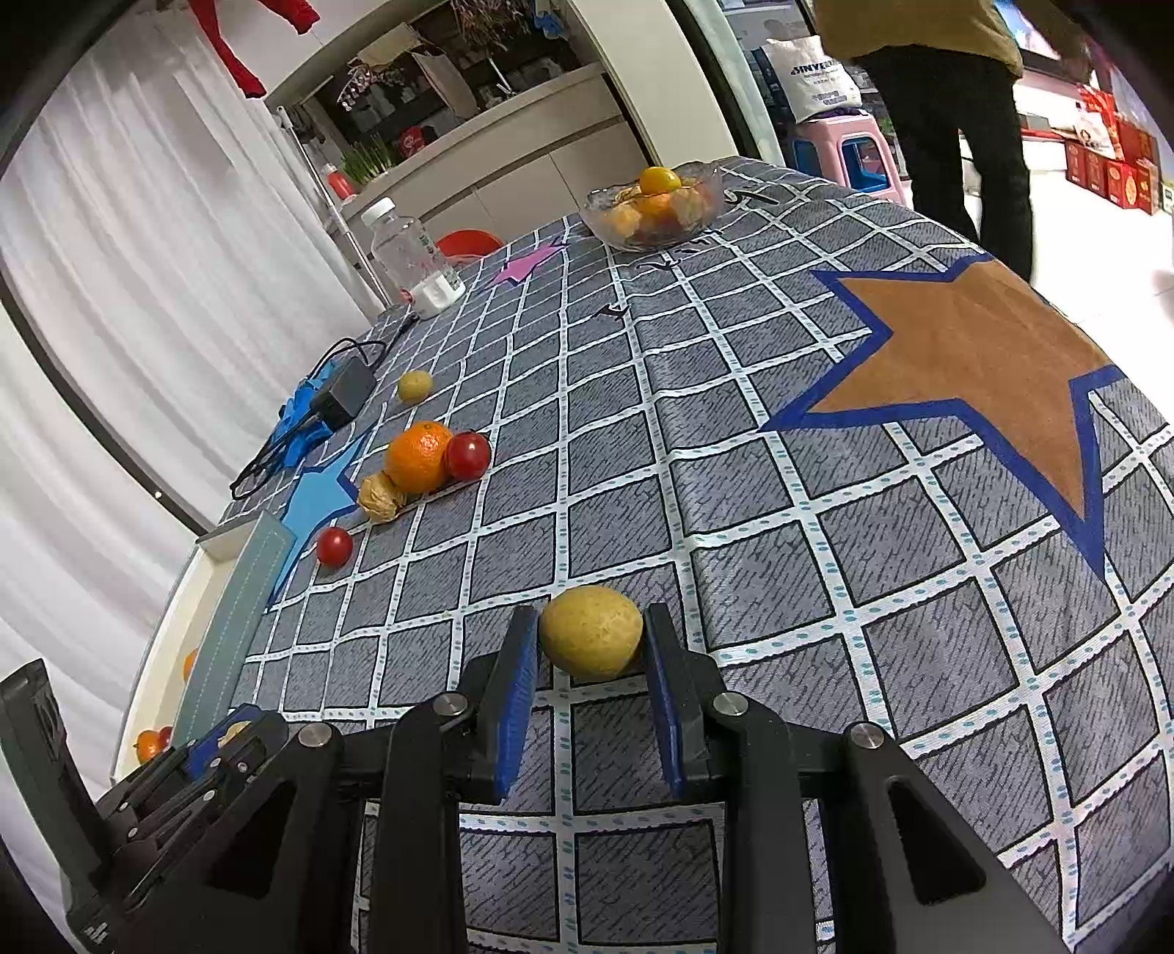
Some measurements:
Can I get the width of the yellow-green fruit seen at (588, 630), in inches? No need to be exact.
About 1 inch.
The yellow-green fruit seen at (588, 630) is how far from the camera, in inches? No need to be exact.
Maybe 4 inches.
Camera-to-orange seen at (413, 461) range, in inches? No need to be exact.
The orange seen at (413, 461) sits about 8 inches away.
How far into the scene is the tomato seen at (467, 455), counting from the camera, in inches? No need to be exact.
That's 8 inches.
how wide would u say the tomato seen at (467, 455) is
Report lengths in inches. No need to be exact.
1 inch wide.
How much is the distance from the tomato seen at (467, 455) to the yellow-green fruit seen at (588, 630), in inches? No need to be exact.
Around 5 inches.
